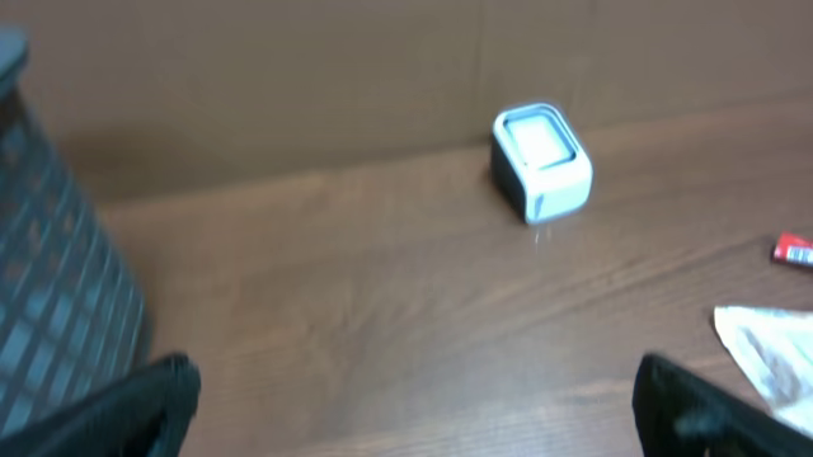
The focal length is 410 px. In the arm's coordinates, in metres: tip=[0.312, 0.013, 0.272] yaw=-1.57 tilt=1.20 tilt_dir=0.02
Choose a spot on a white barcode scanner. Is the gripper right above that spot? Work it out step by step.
White barcode scanner: pixel (541, 161)
Where the gripper would land: below the image
Error right in the image ≈ 0.147 m
Error up in the image ≈ 0.349 m
Image right, in the arm's axes = (cos(yaw), sin(yaw)) = (cos(-1.57), sin(-1.57)) = (0.001, -1.000)
Image up, in the arm's axes = (-sin(yaw), cos(yaw)) = (1.000, 0.001)
Move = error right × image right + error up × image up = 0.147 × (0.001, -1.000) + 0.349 × (1.000, 0.001) = (0.349, -0.147) m
Target = tip + move = (0.312, 0.013) + (0.349, -0.147) = (0.661, -0.134) m
Distance to move = √(0.349² + (-0.147)²) = 0.379 m
Lined up (within 0.02 m)? 0.379 ≥ 0.02, so no
